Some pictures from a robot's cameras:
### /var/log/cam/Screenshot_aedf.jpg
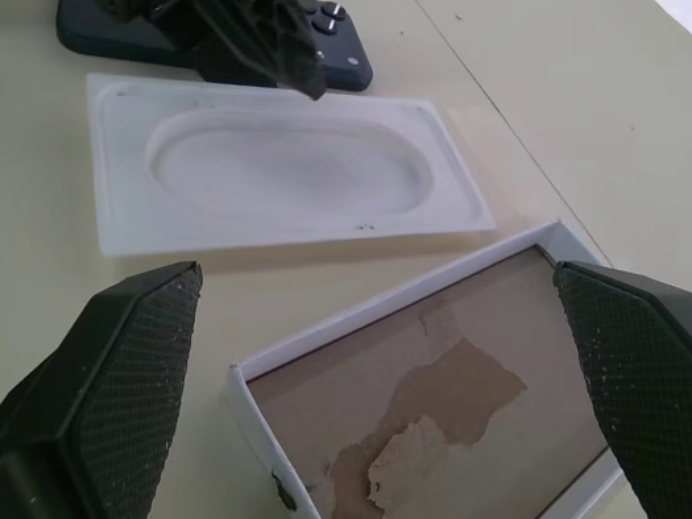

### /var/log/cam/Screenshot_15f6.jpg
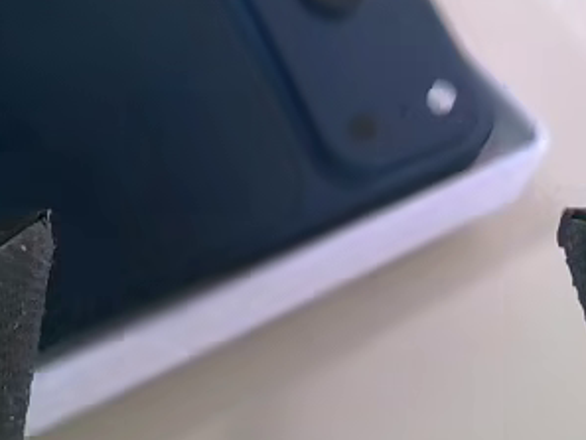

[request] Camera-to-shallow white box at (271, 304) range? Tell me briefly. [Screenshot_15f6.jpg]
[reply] 6.0 in.
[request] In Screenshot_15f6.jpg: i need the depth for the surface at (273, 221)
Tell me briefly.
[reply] Roughly 5.7 in from the viewpoint.
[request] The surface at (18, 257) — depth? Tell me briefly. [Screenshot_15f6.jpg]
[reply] Roughly 3.4 in from the viewpoint.
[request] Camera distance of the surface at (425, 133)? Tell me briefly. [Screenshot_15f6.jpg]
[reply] 6.3 in from the camera.
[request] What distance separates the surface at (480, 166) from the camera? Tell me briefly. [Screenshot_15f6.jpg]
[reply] Somewhere near 6.6 in.
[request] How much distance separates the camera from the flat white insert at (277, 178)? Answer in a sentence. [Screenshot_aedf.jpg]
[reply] Its depth is about 9.3 in.
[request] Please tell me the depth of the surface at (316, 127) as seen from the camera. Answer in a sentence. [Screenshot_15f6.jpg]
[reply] It's about 6.1 in away.
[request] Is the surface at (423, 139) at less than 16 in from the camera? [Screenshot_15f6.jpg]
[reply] yes
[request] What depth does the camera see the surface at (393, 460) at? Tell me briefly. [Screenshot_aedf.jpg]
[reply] 6.9 in, roughly.
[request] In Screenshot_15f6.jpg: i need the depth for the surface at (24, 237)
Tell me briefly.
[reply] Around 3.4 in.
